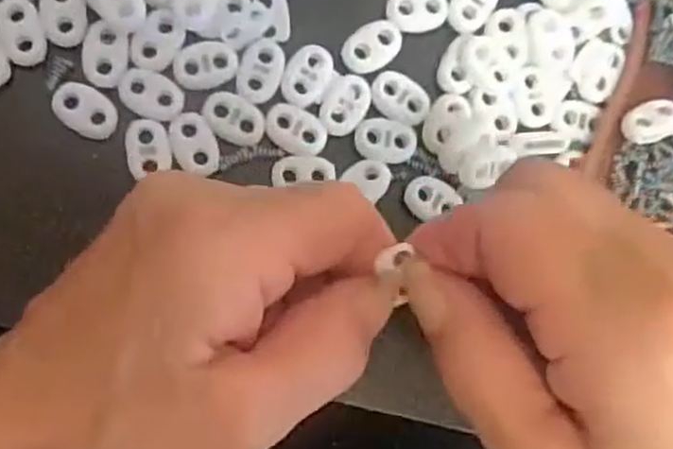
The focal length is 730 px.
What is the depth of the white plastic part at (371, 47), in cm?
26.1
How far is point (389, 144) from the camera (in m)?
0.258
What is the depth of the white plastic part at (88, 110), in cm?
24.5
